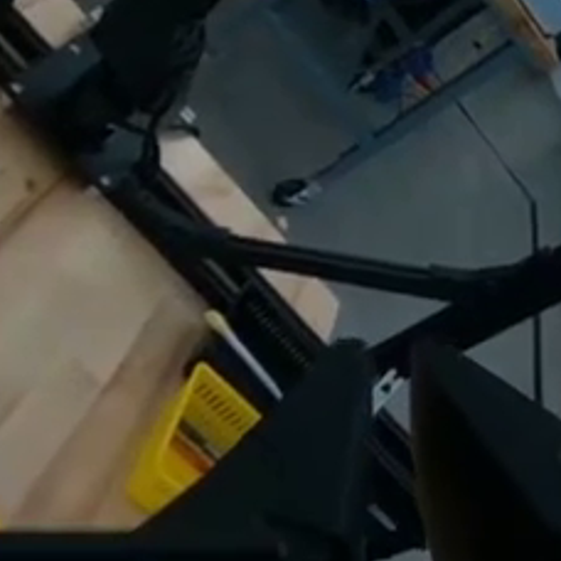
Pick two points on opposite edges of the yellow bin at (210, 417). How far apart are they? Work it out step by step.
Actual size ≈ 11.6 cm
Edges: (129, 492), (233, 387)
Size in pixels = √((233 − 129)² + (492 − 387)²) = 148 px
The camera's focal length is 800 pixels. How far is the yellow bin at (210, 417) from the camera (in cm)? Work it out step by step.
Distance = focal length × actual size ÷ size in pixels = 800 × 11.6 ÷ 148 = 62.7 cm
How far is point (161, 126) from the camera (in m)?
0.81
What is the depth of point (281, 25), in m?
3.40
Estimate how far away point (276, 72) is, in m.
3.15
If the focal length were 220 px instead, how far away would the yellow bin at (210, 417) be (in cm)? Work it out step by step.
Distance = focal length × actual size ÷ size in pixels = 220 × 11.6 ÷ 148 = 17.2 cm
